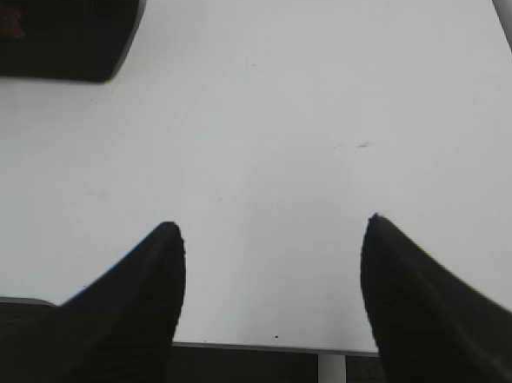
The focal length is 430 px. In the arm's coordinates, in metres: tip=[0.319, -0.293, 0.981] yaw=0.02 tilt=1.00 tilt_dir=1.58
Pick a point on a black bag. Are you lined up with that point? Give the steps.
Black bag: pixel (66, 23)
Spot straight below the gripper: (265, 365)
Offset right in the image ≈ -0.176 m
Offset up in the image ≈ 0.268 m
Image right, in the arm's axes = (cos(yaw), sin(yaw)) = (cos(0.02), sin(0.02)) = (1.000, 0.020)
Image up, in the arm's axes = (-sin(yaw), cos(yaw)) = (-0.020, 1.000)
Move = offset right × image right + offset up × image up = -0.176 × (1.000, 0.020) + 0.268 × (-0.020, 1.000) = (-0.181, 0.264) m
Target = tip + move = (0.319, -0.293) + (-0.181, 0.264) = (0.138, -0.029) m
Distance to move = √((-0.181)² + 0.264²) = 0.320 m
Lined up (within 0.02 m)? 0.320 ≥ 0.02, so no
